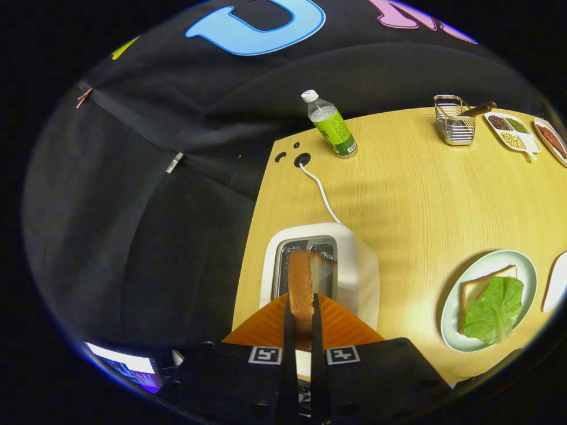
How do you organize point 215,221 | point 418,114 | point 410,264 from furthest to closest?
point 215,221 > point 418,114 > point 410,264

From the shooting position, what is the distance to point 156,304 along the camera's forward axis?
533 millimetres

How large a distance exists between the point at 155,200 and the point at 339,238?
0.714 metres

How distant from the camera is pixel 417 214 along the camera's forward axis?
304 mm

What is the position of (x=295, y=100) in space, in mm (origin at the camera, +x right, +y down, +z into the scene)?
(24, -404, 510)

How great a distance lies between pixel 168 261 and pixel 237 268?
13.22 inches

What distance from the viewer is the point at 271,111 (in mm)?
569

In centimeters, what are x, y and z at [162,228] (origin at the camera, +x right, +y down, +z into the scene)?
(-46.9, 6.2, 63.9)

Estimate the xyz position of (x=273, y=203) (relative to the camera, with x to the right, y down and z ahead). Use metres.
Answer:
(-0.029, -0.031, 0.561)

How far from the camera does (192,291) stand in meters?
0.666

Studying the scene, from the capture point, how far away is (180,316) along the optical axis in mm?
588

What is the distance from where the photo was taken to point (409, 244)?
0.961 feet

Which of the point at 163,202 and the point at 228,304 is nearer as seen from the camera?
the point at 163,202

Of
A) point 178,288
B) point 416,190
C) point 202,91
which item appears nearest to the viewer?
point 416,190

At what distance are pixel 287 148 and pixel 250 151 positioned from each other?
21.3 centimetres

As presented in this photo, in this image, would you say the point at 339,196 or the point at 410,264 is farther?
the point at 339,196

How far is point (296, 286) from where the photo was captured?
0.123m

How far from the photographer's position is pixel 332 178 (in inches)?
18.36

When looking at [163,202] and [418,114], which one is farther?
[163,202]

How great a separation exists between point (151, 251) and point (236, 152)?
1.874 ft

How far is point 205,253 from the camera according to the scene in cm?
76.2

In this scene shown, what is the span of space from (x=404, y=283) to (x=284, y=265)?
22.3cm

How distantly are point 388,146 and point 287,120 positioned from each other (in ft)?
1.191
